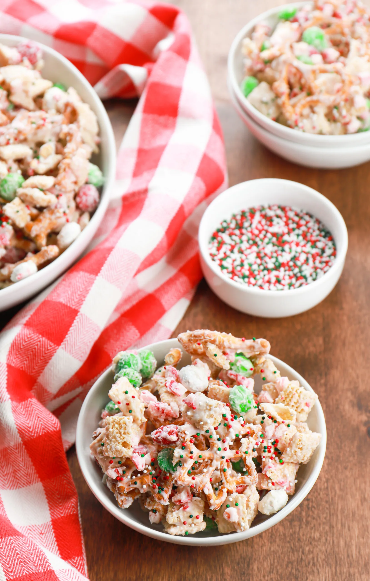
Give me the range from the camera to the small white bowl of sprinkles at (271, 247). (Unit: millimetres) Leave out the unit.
562
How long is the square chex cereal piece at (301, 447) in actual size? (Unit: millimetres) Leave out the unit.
24
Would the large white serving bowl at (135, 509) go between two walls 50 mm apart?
no
